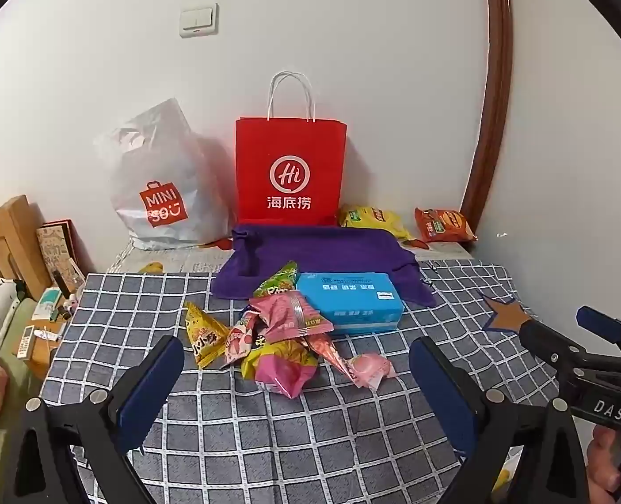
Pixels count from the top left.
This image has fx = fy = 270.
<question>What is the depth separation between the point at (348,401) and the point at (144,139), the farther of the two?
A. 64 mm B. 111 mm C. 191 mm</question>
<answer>B</answer>
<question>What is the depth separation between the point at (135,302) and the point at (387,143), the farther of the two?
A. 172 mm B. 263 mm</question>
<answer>B</answer>
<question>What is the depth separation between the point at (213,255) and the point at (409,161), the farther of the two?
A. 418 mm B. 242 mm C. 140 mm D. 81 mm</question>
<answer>C</answer>
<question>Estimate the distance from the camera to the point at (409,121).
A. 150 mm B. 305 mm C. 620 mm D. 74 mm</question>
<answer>C</answer>
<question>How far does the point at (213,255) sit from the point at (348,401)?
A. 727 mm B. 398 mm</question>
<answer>B</answer>
